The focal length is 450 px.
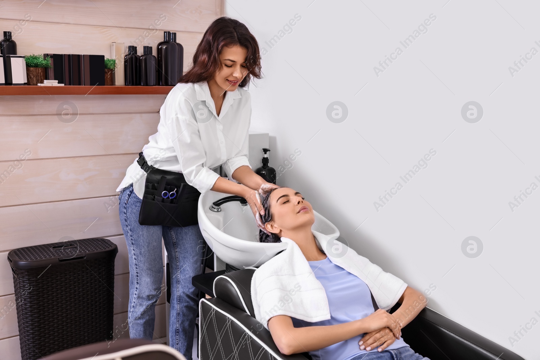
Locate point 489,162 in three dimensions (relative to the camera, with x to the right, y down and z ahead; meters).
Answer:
(0.66, -0.05, 1.36)

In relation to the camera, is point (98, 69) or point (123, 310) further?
point (123, 310)

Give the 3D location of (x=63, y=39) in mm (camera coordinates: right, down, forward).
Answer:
(-946, -644, 2061)

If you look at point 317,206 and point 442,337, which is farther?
point 317,206

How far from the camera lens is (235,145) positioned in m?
1.98

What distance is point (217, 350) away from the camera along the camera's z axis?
154 cm

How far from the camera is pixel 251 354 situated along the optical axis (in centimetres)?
136

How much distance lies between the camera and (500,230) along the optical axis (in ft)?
4.44

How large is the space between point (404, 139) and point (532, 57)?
49 centimetres

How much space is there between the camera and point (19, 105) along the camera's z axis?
2002 mm

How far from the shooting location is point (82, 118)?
7.09 ft

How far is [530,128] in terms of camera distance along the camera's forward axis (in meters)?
1.25

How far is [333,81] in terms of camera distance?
1907 mm

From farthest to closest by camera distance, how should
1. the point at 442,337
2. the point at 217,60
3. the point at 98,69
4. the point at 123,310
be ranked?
the point at 123,310 > the point at 98,69 > the point at 217,60 > the point at 442,337

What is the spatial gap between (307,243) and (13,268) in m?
1.34

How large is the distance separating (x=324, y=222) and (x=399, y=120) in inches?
20.6

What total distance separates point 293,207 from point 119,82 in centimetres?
115

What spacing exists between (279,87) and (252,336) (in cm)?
130

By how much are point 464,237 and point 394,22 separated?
791 mm

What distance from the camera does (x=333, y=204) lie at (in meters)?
1.99

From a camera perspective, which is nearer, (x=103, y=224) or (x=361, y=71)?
(x=361, y=71)

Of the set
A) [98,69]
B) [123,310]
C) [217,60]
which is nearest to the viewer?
[217,60]

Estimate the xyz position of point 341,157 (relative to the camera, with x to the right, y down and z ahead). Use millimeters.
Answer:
(303, -97, 1903)
